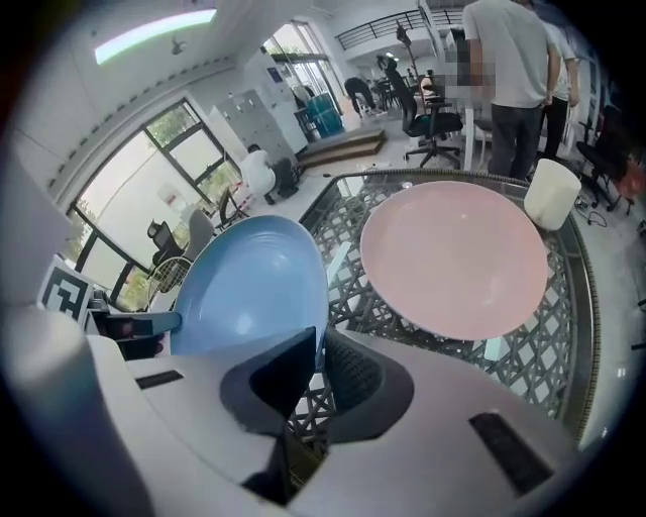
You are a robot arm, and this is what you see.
The distance from the camera to the surface at (264, 131) is 219.8 cm.
The surface at (304, 162) sits 269.8 cm from the camera.
As far as I can tell, the surface at (399, 293) is 17.0 cm from the camera.
The surface at (257, 285) appears at a camera distance of 15.1 cm.
The surface at (304, 152) lies at roughly 278.3 cm from the camera.
The surface at (207, 300) appears at a camera distance of 15.0 cm.
The camera depth at the surface at (213, 309) is 14.7 cm.
